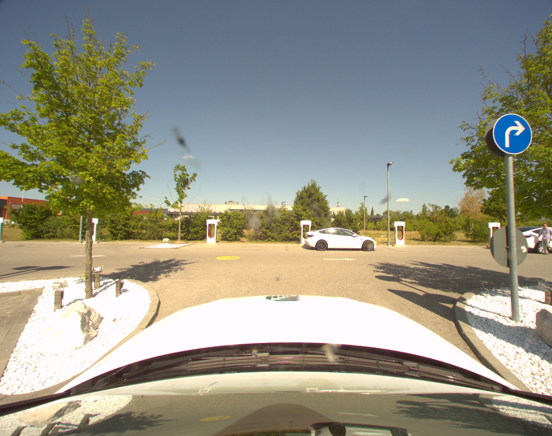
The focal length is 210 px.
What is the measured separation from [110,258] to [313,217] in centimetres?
1526

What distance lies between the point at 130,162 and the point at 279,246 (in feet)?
36.9

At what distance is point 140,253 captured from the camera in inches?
400

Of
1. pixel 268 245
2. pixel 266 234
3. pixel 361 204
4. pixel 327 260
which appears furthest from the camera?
pixel 361 204

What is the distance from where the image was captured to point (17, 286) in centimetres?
448

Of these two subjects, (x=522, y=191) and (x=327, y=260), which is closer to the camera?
(x=522, y=191)

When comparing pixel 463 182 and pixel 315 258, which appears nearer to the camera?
pixel 463 182

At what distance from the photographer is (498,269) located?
692cm

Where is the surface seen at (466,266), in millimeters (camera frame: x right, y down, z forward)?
(6739, 1756, 7446)

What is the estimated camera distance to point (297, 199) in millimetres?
21504

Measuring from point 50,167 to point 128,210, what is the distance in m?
1.24

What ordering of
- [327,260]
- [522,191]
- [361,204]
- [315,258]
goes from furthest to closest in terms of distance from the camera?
[361,204]
[315,258]
[327,260]
[522,191]

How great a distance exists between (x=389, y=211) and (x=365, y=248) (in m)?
4.49

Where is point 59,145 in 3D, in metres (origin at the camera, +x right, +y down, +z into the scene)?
(-3.10, -0.98, 2.90)

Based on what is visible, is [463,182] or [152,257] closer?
[463,182]

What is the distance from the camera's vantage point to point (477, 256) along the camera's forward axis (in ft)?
34.3

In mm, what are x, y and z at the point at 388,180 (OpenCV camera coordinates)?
(8126, -2690, 15476)

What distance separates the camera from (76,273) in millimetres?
5741

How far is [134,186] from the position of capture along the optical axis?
4644 mm

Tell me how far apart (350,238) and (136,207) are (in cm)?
1139

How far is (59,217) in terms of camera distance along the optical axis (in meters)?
18.0

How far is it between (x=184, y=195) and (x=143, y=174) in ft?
37.9

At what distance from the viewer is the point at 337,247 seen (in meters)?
12.9
